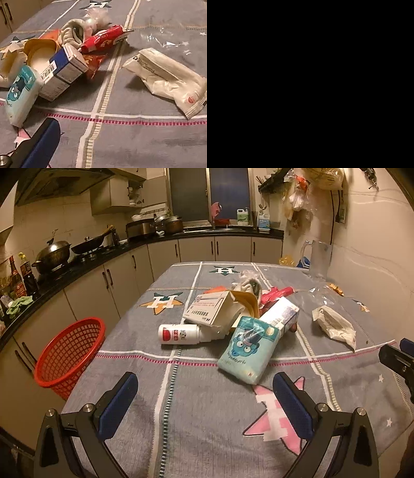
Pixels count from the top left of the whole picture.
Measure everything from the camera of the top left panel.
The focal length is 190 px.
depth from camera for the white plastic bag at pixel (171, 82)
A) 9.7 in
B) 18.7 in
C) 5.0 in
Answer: A) 9.7 in
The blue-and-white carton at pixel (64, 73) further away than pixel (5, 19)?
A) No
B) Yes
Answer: A) No
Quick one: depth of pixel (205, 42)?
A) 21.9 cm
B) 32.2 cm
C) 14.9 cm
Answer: B) 32.2 cm
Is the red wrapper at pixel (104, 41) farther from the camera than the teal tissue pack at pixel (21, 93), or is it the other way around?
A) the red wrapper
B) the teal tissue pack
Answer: A) the red wrapper
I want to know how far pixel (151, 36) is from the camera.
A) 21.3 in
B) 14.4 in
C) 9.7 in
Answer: B) 14.4 in
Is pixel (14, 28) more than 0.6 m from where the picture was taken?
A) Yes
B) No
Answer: A) Yes
